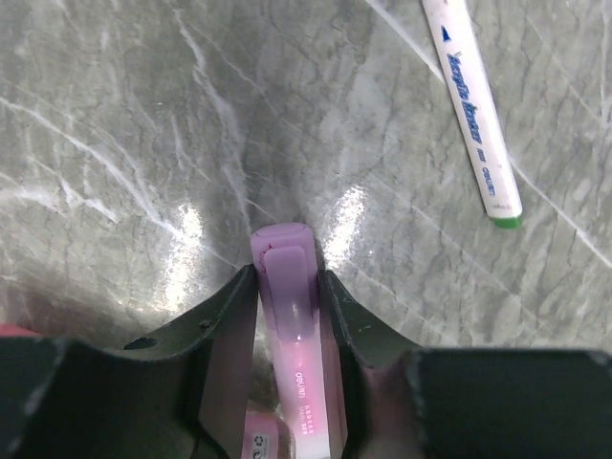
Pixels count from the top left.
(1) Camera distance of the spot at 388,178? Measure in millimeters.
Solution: 146
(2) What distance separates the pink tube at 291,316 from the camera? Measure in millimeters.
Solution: 142
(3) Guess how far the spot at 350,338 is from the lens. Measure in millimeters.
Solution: 79
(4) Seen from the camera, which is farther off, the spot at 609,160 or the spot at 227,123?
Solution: spot at 609,160
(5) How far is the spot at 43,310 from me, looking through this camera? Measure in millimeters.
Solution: 147
